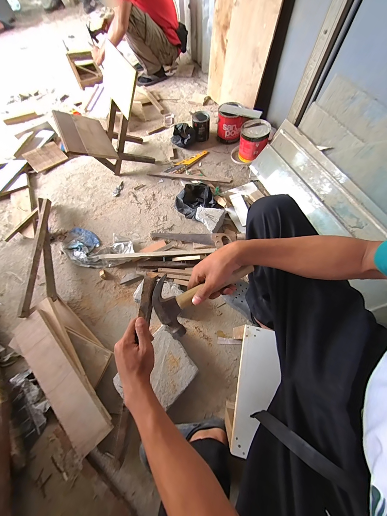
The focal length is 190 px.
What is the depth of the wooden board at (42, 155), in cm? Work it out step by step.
Edges: (29, 165), (61, 150)
Actual size: about 22.2 cm
Apparent size = sqrt((61 - 29)^2 + (165 - 150)^2) = 35 px
Distance from the camera = focal length * actual size / apparent size = 190 * 22.2 / 35 = 120.5 cm
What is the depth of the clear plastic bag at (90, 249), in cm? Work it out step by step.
Edges: (61, 245), (132, 258)
Actual size: about 34.7 cm
Apparent size = sqrt((132 - 61)^2 + (258 - 245)^2) = 72 px
Distance from the camera = focal length * actual size / apparent size = 190 * 34.7 / 72 = 91.6 cm
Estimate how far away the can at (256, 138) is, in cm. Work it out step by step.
Edges: (259, 118), (247, 163)
Actual size: about 26.1 cm
Apparent size = sqrt((259 - 247)^2 + (163 - 118)^2) = 47 px
Distance from the camera = focal length * actual size / apparent size = 190 * 26.1 / 47 = 105.5 cm
